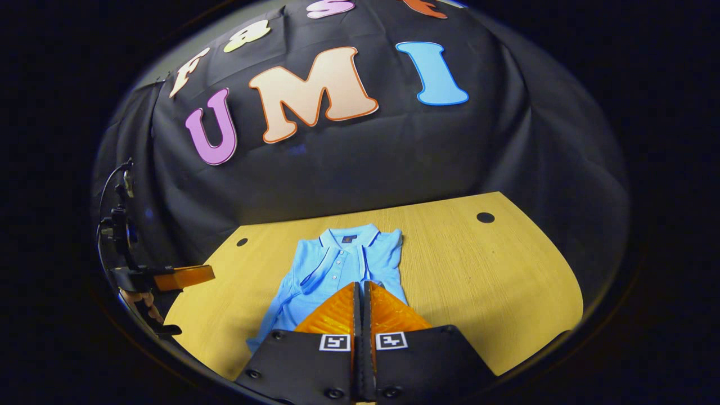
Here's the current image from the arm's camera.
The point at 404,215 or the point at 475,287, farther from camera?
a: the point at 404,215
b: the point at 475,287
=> a
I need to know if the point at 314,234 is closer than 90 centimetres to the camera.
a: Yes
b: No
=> a
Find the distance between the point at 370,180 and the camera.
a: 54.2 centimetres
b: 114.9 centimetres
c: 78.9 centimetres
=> a
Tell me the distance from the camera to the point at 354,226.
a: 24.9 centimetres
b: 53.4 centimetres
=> b
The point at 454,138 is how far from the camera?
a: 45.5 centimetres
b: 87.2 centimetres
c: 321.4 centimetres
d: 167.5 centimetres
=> a
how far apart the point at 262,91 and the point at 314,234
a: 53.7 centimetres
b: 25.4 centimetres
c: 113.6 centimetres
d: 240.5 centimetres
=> a
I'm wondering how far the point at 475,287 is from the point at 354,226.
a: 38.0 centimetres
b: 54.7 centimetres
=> a
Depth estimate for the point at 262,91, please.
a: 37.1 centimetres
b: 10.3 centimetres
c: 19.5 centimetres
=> a
